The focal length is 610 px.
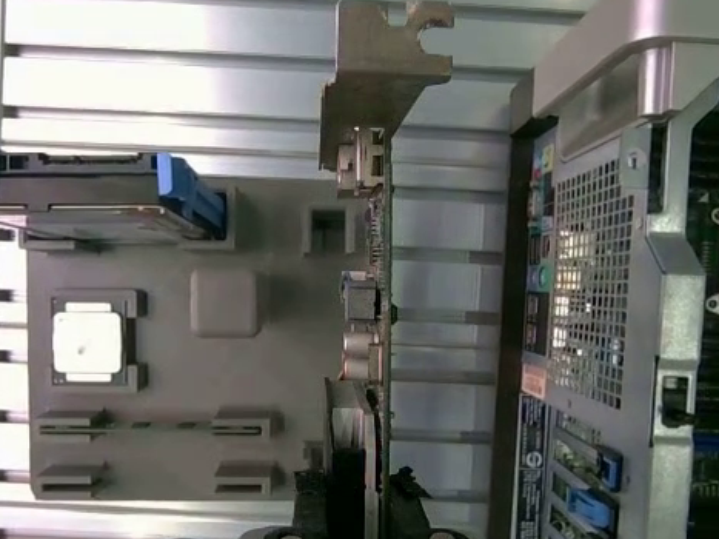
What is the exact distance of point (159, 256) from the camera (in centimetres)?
38.4

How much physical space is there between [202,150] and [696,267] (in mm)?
290

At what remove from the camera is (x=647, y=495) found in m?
0.235

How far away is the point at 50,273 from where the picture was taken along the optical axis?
378 mm

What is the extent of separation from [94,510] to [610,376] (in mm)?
328

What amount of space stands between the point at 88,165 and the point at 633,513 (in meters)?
0.260

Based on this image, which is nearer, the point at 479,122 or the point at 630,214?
the point at 630,214

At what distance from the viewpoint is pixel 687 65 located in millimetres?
243

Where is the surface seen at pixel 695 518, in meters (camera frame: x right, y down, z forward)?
(0.215, 0.159, 0.386)

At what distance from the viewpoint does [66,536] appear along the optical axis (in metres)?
0.383

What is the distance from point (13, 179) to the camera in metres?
0.237

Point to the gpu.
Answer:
(368, 285)

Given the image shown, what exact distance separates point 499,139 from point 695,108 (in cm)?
16.0

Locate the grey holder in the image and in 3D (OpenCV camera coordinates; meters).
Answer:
(285, 285), at (-0.048, 0.011, 0.390)

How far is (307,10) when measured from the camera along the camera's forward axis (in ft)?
1.318

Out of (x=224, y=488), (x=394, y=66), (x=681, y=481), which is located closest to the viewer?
(x=394, y=66)

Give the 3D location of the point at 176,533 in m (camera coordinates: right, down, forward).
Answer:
(-0.122, 0.176, 0.386)

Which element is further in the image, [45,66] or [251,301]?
[45,66]

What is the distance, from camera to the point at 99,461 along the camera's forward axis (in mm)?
377
